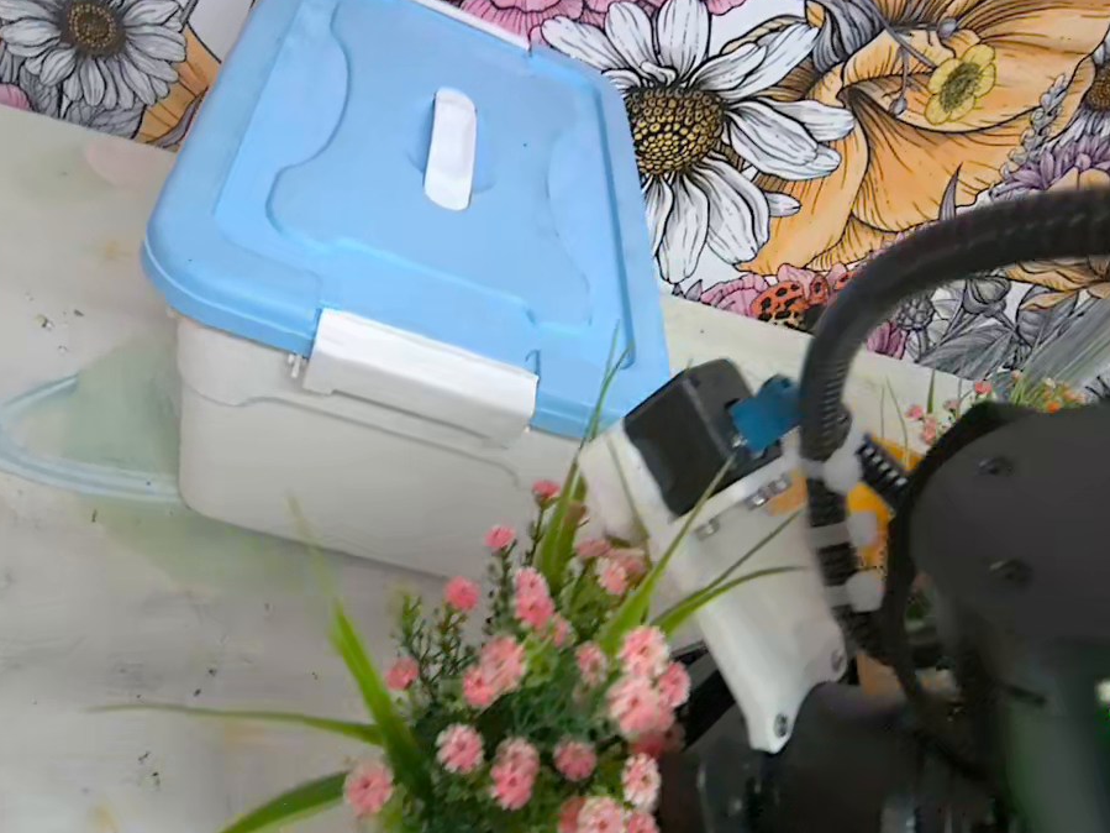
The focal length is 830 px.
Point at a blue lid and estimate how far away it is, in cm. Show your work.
Location: (298, 223)
Opposite edges: (200, 109), (661, 313)
Apparent size = √((661 - 200)² + (313 - 109)²) = 504 px
Physical size ≈ 23.5 cm
Distance = focal length · physical size / apparent size = 830 · 23.5 / 504 = 38.7 cm
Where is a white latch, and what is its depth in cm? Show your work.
Location: (388, 366)
Opposite edges: (313, 347), (534, 409)
Apparent size = √((534 - 313)² + (409 - 347)²) = 230 px
Physical size ≈ 9.2 cm
Distance = focal length · physical size / apparent size = 830 · 9.2 / 230 = 33.2 cm
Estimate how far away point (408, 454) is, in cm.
40.3
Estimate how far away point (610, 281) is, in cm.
42.6
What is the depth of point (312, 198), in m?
0.372
